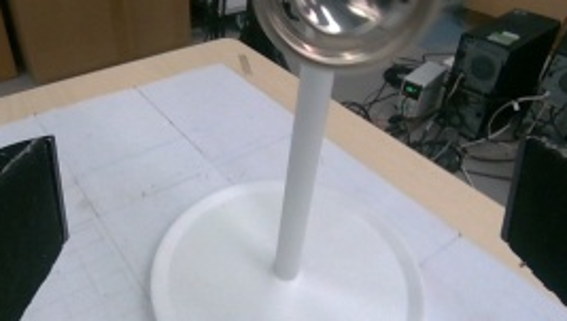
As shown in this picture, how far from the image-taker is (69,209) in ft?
1.33

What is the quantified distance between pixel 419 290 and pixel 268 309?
115 millimetres

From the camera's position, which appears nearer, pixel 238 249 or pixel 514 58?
pixel 238 249

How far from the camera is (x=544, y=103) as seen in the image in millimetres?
1627

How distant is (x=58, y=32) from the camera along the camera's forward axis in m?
1.70

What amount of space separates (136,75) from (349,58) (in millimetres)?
487

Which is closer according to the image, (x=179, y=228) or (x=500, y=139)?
(x=179, y=228)

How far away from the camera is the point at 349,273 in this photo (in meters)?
0.37

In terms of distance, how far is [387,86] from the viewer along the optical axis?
82.01 inches

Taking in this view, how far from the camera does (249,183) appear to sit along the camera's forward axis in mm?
440

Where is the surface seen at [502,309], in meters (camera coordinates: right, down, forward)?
(0.162, 0.111, 0.372)

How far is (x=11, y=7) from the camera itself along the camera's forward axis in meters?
1.57

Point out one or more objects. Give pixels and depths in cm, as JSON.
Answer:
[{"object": "pole", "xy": [300, 175], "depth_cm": 29.6}]

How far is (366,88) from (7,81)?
150.3 centimetres

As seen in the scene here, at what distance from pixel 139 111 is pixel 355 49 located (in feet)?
1.27

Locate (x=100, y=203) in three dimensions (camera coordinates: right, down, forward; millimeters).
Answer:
(-170, 40, 417)

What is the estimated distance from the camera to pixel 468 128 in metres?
1.72

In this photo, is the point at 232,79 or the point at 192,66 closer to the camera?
the point at 232,79
